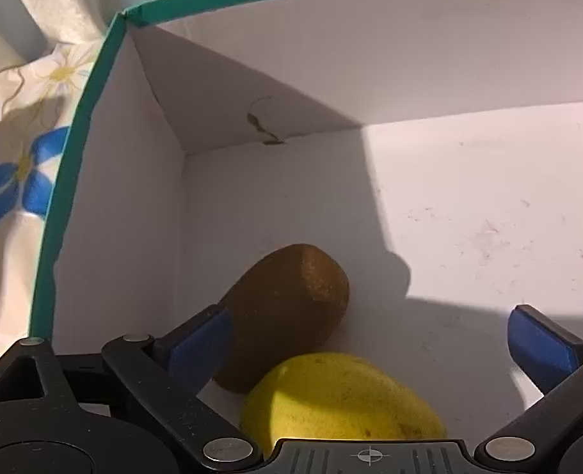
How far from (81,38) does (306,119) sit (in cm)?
25.0

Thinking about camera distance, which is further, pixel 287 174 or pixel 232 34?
pixel 287 174

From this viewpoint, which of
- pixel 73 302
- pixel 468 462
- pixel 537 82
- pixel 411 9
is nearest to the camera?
pixel 468 462

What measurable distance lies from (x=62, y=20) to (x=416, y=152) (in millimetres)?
318

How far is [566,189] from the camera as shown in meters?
0.231

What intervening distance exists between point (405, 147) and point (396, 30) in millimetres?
70

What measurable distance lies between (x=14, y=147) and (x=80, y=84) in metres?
0.074

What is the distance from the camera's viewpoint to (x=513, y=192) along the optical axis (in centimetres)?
23.6

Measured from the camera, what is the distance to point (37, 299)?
12.4 centimetres

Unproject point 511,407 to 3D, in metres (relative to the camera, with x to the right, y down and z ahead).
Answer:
(0.092, 0.076, 0.183)

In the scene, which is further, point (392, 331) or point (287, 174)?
point (287, 174)

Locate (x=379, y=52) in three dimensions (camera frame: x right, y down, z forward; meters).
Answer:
(0.043, -0.094, 0.228)

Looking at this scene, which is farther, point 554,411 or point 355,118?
point 355,118

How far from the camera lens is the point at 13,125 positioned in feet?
1.114

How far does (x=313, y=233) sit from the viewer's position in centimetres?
24.4

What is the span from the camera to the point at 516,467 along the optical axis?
0.185ft

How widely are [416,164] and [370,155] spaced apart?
0.026 meters

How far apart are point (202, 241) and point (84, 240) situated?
101 millimetres

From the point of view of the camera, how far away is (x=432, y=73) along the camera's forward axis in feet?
0.784

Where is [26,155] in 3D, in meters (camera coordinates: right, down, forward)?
(-0.202, -0.056, 0.317)

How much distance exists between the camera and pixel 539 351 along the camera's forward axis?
0.362 feet

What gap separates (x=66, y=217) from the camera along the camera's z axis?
14.7 cm

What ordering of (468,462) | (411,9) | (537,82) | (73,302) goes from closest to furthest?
(468,462) → (73,302) → (411,9) → (537,82)
